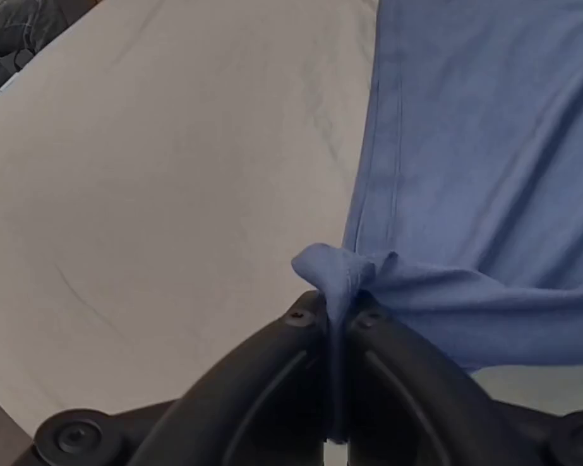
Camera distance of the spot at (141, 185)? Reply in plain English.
0.282m or so.
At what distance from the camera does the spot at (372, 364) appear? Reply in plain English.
It's roughly 0.084m from the lens.
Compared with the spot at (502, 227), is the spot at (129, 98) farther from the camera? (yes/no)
Yes
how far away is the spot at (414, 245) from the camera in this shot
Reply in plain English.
0.207m from the camera.
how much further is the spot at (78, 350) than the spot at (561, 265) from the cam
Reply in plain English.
The gap is 0.054m.
